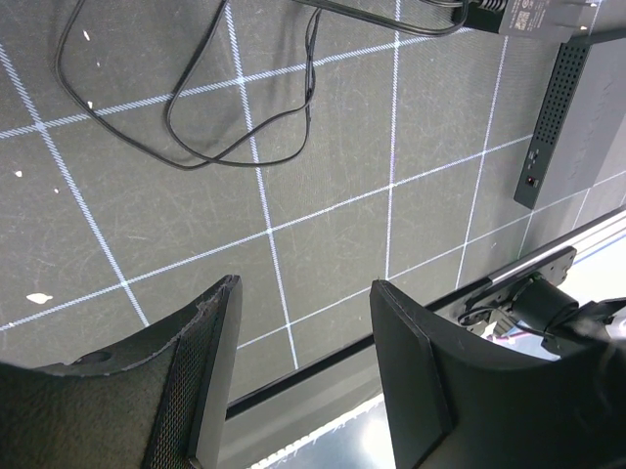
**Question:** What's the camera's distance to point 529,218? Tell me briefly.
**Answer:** Its depth is about 45.3 cm.

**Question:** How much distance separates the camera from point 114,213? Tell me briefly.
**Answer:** It's 22.7 cm away.

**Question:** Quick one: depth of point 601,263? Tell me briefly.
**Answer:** It's 62.9 cm away.

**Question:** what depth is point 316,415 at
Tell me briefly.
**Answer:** It's about 45.7 cm away.

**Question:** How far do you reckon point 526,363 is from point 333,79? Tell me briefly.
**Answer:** It comes to 22.3 cm.

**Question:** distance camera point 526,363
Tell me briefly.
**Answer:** I'd say 6.1 cm.

